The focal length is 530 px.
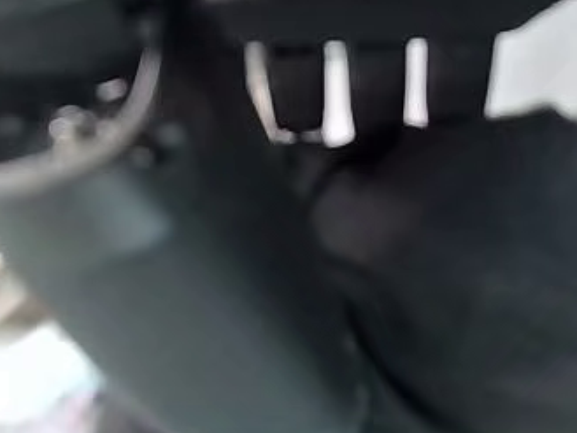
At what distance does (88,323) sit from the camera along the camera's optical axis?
75 millimetres

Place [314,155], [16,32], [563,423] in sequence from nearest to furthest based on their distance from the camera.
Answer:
[16,32] → [563,423] → [314,155]

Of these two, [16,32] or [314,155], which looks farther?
[314,155]

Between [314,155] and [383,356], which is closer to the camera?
[383,356]

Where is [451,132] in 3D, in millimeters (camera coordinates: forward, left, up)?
(108, -35, 18)

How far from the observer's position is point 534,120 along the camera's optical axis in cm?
10.1

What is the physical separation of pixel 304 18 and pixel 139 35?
0.021 m

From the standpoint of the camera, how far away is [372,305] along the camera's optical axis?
9.7 centimetres

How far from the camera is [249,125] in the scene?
0.236 feet

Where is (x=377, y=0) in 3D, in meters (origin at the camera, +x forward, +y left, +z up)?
(0.066, -0.012, 0.028)

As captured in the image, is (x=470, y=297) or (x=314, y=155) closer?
(x=470, y=297)

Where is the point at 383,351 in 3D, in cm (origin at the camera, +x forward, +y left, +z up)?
(9.6, -1.7, -2.4)

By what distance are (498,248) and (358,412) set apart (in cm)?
3.8

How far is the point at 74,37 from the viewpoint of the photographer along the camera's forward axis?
0.207ft

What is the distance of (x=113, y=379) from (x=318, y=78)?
0.244 feet

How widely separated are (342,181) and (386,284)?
27mm

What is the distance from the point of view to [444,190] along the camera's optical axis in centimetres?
10.0

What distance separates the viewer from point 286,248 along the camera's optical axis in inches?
3.06

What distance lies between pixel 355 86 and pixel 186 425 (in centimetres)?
7.1

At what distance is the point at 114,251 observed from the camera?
6.7 cm

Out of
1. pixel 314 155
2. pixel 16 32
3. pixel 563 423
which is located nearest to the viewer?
pixel 16 32

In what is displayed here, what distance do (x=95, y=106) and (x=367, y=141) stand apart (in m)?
0.064

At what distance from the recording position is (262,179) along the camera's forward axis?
73 mm
